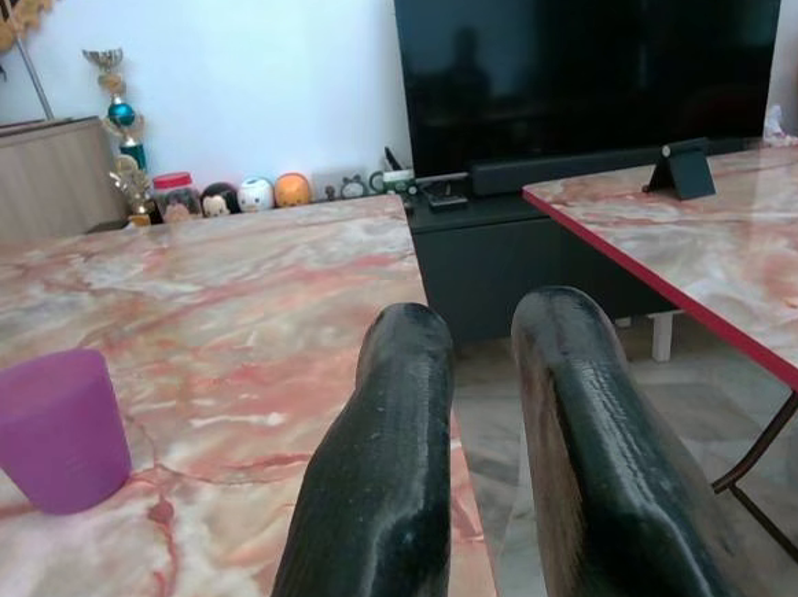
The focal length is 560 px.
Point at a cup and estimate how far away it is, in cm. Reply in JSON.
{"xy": [59, 430], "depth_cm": 28.9}
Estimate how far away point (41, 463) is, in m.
0.29
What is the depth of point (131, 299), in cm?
63.0
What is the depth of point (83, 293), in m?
0.67
